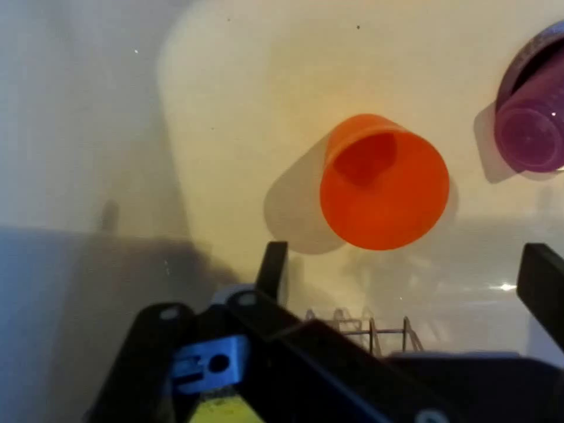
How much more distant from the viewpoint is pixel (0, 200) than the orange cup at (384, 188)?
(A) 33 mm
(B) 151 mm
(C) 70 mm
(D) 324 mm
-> C
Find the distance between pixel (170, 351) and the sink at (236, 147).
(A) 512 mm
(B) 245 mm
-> B
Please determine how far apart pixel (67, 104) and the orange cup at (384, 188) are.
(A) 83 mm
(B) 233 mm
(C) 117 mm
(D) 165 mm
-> B
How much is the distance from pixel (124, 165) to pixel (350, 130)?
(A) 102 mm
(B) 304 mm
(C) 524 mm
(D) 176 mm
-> D
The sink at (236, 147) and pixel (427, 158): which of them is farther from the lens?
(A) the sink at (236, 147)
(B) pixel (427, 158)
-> A
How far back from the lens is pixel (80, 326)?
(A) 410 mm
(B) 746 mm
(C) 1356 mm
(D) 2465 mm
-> A
